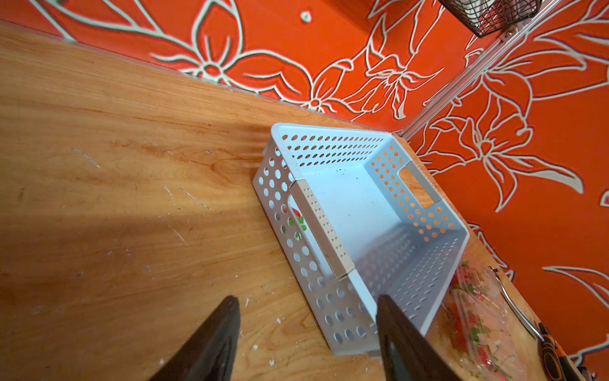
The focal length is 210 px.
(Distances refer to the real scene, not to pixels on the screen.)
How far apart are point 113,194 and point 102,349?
10.4 centimetres

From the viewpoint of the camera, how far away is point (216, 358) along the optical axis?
0.08m

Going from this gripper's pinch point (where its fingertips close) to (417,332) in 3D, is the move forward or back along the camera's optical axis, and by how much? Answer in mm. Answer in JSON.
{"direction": "back", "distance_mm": 22}

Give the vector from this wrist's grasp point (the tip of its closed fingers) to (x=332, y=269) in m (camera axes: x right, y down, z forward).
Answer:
(0.019, 0.011, 0.068)

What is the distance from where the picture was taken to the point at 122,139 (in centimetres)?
20.4

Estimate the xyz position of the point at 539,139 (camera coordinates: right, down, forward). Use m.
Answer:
(0.600, -0.107, 0.552)

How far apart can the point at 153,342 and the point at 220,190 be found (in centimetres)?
12.8

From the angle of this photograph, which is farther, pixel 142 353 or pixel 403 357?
pixel 142 353

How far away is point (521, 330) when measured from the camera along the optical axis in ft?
1.40

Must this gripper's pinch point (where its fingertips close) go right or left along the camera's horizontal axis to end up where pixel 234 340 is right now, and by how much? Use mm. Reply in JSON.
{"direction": "left", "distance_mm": 32}

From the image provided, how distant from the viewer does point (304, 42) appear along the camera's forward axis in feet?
1.24

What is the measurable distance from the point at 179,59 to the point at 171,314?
319 mm

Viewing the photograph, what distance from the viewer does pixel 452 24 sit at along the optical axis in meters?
0.49

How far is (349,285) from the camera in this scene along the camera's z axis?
0.561 ft

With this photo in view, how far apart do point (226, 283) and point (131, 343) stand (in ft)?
0.22

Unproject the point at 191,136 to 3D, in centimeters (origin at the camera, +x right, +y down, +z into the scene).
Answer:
(-13.7, -5.2, 25.1)

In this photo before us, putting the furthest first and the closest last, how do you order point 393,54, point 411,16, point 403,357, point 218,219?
point 393,54, point 411,16, point 218,219, point 403,357

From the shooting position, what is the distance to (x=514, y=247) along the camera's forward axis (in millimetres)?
592

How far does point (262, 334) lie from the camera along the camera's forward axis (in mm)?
178

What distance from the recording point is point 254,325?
0.18 meters

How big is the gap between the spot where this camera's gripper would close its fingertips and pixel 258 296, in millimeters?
116

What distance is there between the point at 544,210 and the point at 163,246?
0.82 meters

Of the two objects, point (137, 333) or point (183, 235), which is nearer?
point (137, 333)

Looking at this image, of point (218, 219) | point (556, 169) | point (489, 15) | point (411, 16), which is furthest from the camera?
point (556, 169)

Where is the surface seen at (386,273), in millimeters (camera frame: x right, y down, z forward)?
(111, 118, 301)

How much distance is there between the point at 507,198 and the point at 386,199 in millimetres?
453

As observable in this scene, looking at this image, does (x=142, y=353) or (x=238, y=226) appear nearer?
(x=142, y=353)
